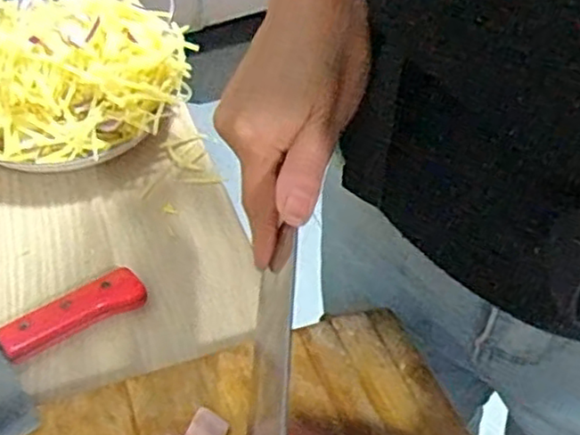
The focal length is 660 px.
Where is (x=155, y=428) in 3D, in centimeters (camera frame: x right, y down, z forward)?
(-7.4, 11.7, 35.4)

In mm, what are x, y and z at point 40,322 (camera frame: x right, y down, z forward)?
(-160, 66, 405)

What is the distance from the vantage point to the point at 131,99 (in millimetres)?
499

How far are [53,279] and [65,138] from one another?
0.11 metres

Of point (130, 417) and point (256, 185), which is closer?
point (256, 185)

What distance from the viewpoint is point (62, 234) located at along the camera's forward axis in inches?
19.02

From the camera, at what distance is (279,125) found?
0.30 meters

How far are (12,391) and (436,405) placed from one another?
9.61 inches

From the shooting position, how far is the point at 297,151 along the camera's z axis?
11.74 inches

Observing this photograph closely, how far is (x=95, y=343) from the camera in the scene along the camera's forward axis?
1.365 ft

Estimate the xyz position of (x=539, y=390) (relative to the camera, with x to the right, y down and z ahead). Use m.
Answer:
(0.140, 0.099, 0.389)

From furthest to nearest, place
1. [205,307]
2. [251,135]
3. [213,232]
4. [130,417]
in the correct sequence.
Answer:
[213,232]
[205,307]
[130,417]
[251,135]

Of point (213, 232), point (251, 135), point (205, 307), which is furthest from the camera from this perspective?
point (213, 232)

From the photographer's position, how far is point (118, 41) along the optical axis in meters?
0.51

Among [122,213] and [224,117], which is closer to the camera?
[224,117]

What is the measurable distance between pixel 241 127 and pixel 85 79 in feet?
0.78

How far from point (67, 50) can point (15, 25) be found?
4.0 centimetres

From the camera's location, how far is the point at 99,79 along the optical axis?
0.49 m

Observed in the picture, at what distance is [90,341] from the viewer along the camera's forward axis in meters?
0.42

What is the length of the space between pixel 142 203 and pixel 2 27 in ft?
0.54

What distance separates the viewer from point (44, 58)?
0.48 meters

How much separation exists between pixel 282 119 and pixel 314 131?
0.050 ft

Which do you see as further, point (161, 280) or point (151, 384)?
point (161, 280)
